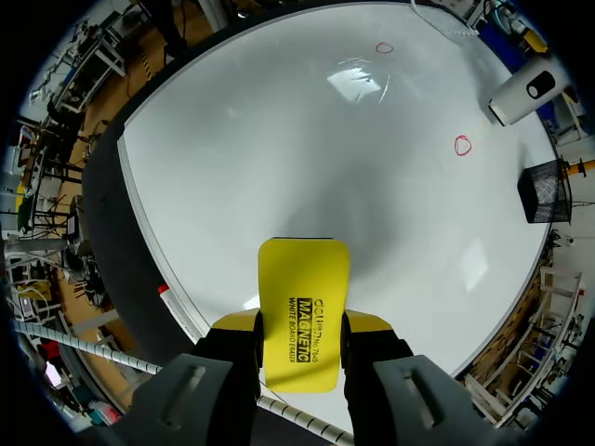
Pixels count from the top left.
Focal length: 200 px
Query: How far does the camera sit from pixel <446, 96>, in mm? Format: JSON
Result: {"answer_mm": 157}
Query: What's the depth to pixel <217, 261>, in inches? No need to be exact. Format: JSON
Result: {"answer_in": 6}
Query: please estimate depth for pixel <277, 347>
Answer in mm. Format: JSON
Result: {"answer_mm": 92}
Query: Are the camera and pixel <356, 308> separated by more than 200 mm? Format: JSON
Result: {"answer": false}
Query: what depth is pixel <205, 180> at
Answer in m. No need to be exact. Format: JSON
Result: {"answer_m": 0.17}
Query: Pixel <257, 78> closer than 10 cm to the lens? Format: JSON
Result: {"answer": false}
